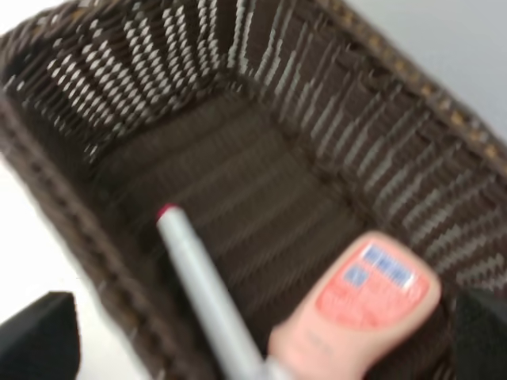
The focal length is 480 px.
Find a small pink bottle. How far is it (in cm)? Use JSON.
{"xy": [364, 309], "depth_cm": 25.1}
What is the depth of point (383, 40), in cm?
24.7
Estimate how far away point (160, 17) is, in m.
0.26
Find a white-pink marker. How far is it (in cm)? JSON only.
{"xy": [202, 285], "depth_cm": 24.9}
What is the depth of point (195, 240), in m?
0.27
